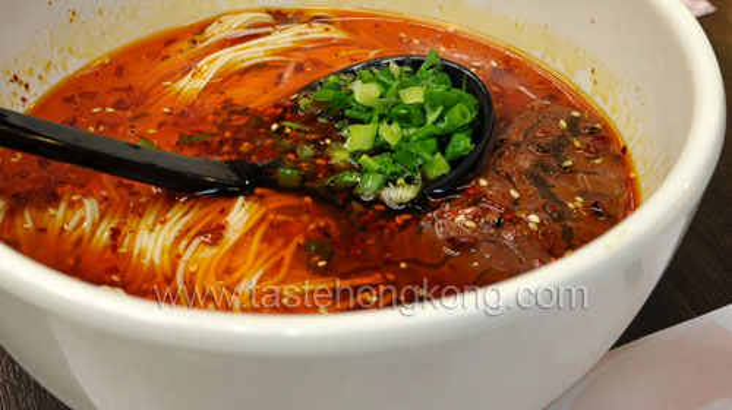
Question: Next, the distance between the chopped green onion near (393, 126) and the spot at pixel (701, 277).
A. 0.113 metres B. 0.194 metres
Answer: A

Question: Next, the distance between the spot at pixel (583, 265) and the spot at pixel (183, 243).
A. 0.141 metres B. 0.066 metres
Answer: A

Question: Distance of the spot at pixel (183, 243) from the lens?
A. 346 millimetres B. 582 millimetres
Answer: A

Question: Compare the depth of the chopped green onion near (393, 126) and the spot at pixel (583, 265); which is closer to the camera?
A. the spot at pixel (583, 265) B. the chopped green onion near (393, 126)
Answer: A

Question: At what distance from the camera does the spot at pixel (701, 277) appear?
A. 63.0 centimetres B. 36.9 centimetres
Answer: B

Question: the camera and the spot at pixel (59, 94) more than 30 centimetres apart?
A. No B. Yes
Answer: B

